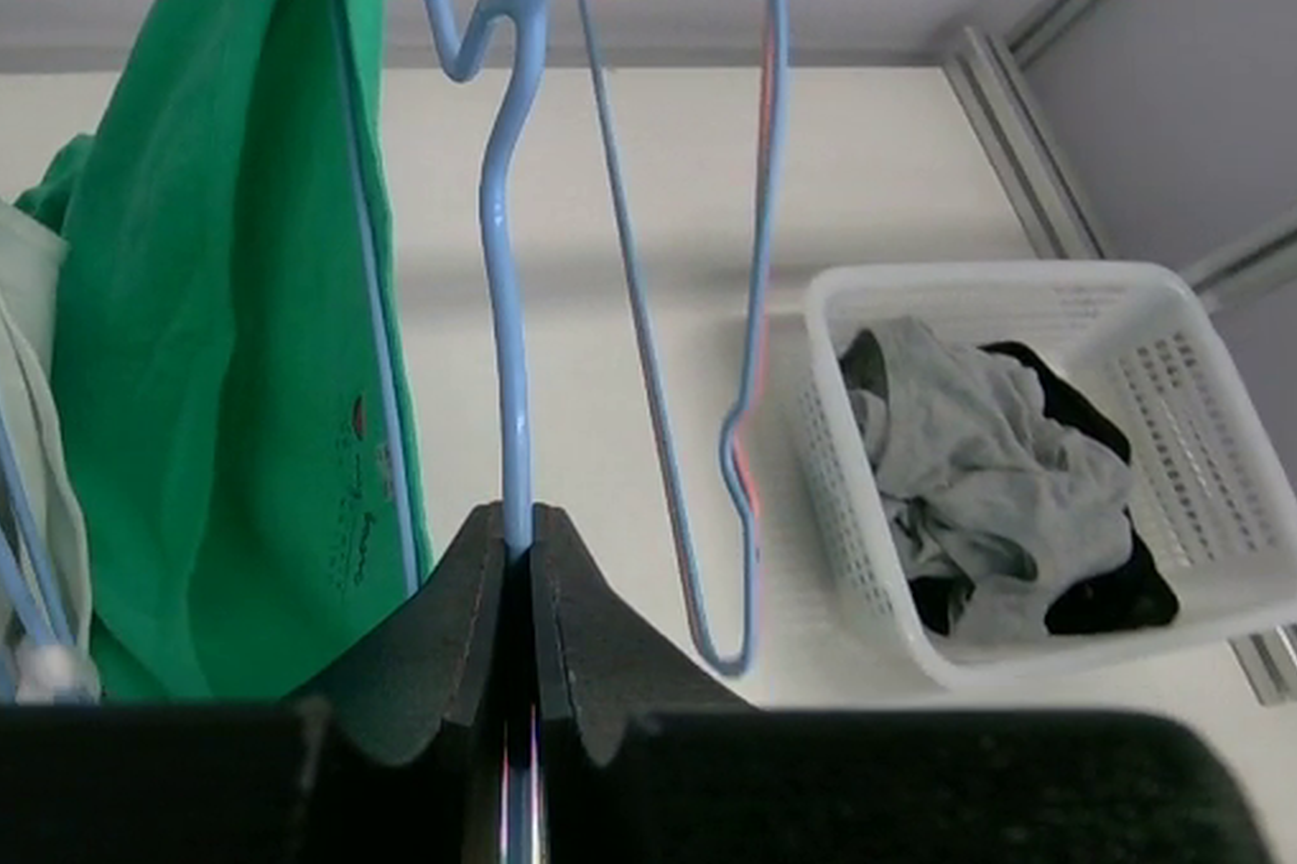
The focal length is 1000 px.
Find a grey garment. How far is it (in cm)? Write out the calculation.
Location: (1002, 498)
Edge pixels: (847, 354), (1070, 585)
Size in pixels = sqrt((1070 - 847)**2 + (585 - 354)**2) = 321 px
Real size ~ 19.7 cm
Distance from the camera = focal length * real size / size in pixels = 1000 * 19.7 / 321 = 61.4 cm
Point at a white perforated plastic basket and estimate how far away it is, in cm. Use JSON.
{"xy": [1122, 327], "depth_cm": 75.9}
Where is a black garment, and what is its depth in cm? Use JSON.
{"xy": [1127, 600], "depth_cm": 60.6}
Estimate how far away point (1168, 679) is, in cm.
72.0
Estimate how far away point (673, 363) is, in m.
0.698
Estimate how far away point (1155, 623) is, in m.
0.604
